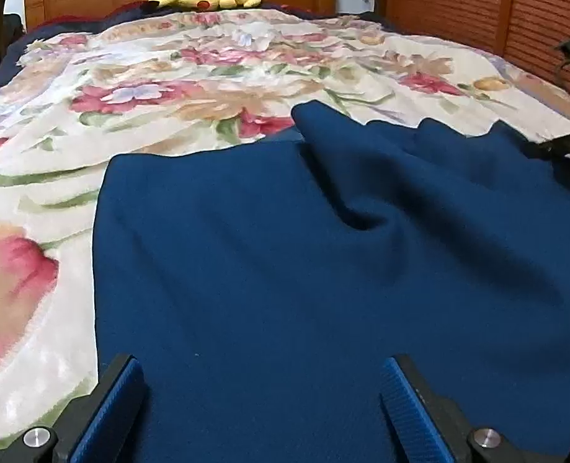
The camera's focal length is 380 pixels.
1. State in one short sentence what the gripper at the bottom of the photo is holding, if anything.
The gripper's fingers are apart and don't appear to be holding anything.
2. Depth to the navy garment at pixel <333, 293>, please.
176 millimeters
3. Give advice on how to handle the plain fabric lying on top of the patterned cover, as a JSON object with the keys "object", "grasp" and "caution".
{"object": "dark blue fabric", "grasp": "pinch a raised fold or an edge between the fingers", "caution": "avoid catching the floral cover underneath"}
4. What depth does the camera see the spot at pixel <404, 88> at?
580 millimeters
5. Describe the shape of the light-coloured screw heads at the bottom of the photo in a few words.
Round, like small discs
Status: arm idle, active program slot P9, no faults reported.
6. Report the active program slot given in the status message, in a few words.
Slot P9
